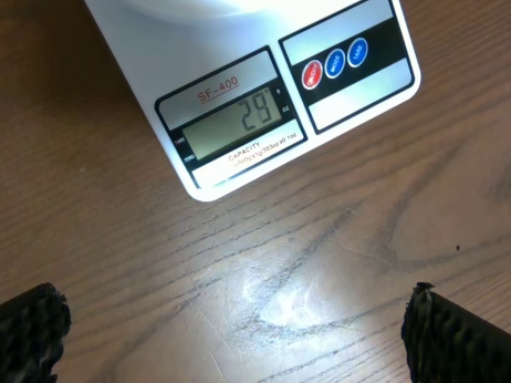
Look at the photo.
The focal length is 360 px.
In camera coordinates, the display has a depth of 19 cm.
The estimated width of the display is 2 cm.
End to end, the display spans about 5 cm.
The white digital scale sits 19 cm from the camera.
